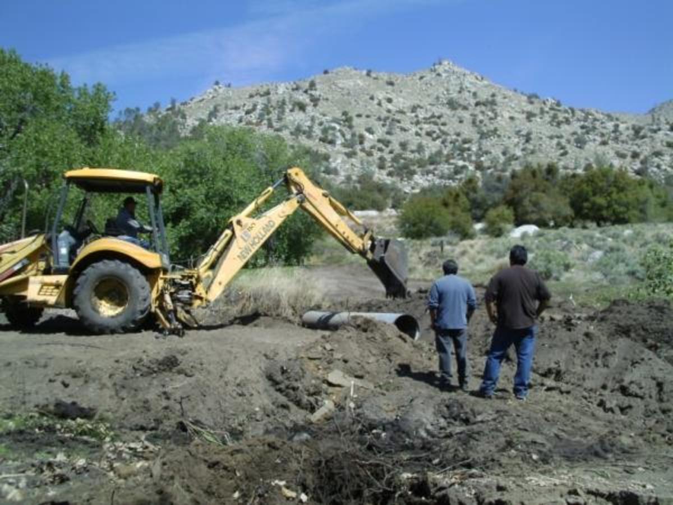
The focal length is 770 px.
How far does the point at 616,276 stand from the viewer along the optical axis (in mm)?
27281

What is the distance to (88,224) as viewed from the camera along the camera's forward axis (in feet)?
42.8

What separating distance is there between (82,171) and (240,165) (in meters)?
16.4

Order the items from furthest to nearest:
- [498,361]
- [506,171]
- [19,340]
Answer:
[506,171] → [19,340] → [498,361]

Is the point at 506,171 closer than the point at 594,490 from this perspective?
No

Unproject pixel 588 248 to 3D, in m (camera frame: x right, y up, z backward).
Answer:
(11.26, 0.19, -34.56)

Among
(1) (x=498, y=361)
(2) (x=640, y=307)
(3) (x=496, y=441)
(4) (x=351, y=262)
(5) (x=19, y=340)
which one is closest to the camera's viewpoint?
(3) (x=496, y=441)

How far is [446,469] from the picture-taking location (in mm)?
7254

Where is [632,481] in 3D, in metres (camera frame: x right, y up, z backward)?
(2.68, -2.07, -7.01)

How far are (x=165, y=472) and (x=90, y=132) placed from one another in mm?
25238

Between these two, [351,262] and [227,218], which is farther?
[351,262]

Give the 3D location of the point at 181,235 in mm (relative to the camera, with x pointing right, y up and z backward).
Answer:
(-5425, 598, -27062)

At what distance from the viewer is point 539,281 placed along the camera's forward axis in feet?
32.6

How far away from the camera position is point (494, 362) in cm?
991

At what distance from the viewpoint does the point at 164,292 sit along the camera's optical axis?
12352mm

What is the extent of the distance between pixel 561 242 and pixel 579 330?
78.8 feet

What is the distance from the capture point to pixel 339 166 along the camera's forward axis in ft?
238

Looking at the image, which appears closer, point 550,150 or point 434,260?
point 434,260

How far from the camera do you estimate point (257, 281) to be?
16.7 m

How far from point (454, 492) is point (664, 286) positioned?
15892 millimetres

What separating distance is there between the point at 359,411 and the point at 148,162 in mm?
19635

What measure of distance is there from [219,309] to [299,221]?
571 inches

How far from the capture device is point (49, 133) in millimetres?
24922
